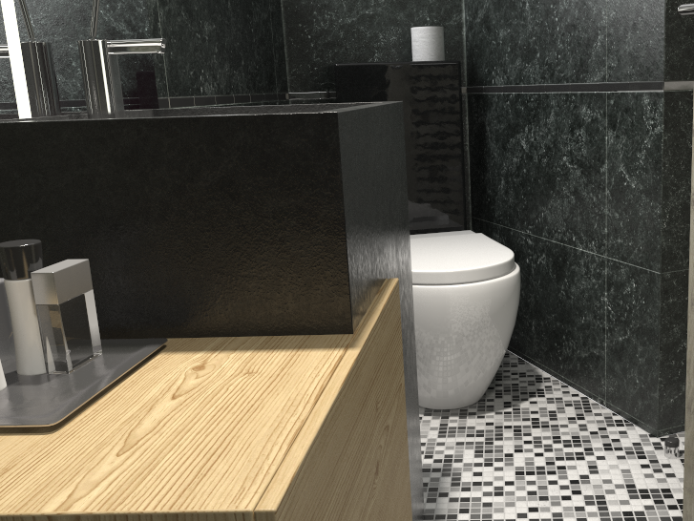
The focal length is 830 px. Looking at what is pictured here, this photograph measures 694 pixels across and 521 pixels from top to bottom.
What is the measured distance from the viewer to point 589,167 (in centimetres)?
266

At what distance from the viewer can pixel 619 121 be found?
2469 mm

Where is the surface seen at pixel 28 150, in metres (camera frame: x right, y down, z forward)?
(-0.44, -0.16, 1.27)

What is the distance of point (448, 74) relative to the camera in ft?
10.7

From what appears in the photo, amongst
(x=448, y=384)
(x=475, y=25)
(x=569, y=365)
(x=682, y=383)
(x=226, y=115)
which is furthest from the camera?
(x=475, y=25)

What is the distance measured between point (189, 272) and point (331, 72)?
2154 mm

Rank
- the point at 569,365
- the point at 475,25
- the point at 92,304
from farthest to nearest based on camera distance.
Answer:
the point at 92,304 → the point at 475,25 → the point at 569,365

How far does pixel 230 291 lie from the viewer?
1.27 meters

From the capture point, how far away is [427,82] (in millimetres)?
3245

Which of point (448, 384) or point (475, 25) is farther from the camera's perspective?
point (475, 25)

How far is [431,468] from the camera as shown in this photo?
7.89ft

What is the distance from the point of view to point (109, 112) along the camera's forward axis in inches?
64.6

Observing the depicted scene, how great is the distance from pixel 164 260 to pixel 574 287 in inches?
74.3

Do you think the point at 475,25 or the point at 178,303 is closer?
the point at 178,303

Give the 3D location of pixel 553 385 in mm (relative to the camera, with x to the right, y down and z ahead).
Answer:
(752, 457, 2978)

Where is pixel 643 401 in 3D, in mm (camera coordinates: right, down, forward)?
(925, 442, 2501)

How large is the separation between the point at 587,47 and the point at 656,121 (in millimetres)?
428

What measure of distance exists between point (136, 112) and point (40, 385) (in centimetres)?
95

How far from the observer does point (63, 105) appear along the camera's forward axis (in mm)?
1634

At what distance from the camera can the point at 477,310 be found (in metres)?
2.55

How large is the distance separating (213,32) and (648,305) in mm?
1535

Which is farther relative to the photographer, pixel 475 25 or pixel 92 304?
pixel 92 304

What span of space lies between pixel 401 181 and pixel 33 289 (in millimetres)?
926
